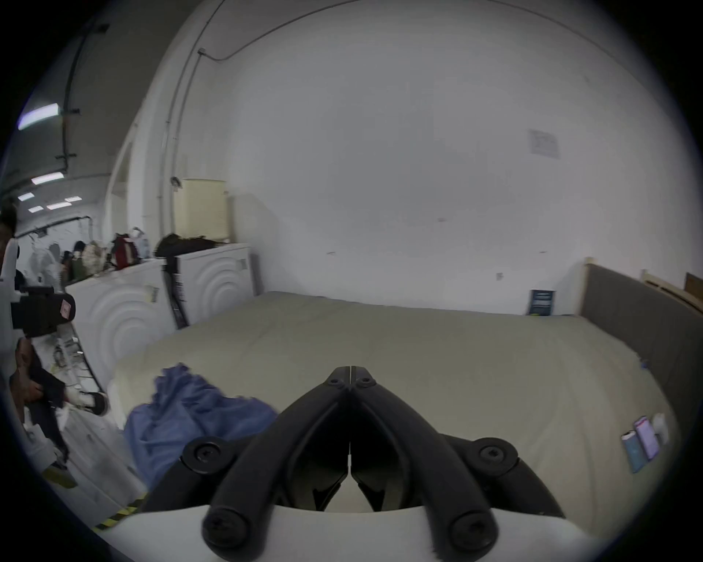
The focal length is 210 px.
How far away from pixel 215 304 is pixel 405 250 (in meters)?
1.129

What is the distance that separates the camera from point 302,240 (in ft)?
4.322

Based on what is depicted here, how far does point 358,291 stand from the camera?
1.250 m

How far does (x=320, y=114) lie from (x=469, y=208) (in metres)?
1.076

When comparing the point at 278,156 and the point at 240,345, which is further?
the point at 278,156

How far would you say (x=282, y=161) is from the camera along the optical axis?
1.230 meters

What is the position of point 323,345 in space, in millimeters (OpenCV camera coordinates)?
(-99, 227, 707)

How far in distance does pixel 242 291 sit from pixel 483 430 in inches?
54.79

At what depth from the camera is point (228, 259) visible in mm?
1125

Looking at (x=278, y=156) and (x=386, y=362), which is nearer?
(x=386, y=362)

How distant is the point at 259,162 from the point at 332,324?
131.3 cm

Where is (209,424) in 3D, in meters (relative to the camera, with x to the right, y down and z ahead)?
(-0.323, 0.327, 0.324)

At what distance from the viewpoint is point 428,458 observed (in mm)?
44

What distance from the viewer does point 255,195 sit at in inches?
54.24

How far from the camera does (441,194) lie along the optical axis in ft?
3.107

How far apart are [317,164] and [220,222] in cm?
80.3

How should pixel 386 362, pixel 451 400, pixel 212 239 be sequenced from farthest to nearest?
pixel 212 239
pixel 386 362
pixel 451 400

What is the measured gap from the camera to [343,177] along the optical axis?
1.115m

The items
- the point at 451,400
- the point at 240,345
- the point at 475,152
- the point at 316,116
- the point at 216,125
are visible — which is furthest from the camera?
the point at 216,125

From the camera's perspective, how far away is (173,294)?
0.835 meters

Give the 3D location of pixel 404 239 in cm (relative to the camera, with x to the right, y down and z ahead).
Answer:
(28.3, -22.5, 107.7)

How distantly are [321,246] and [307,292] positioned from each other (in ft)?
1.119

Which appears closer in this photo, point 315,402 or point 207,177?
point 315,402
